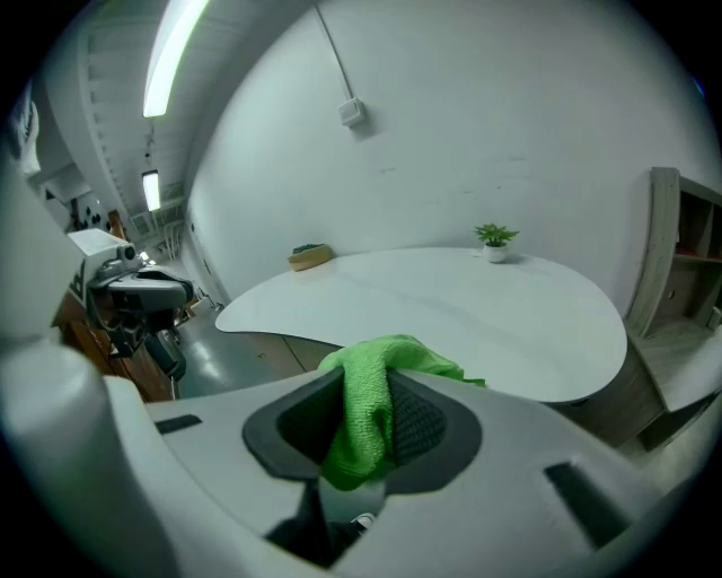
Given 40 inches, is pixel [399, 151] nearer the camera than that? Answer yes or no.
Yes

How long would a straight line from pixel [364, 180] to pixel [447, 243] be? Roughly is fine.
Straight line: 16 inches.

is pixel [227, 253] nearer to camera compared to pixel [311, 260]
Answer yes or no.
No

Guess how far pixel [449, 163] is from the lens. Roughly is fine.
The camera is 18 inches from pixel [449, 163].

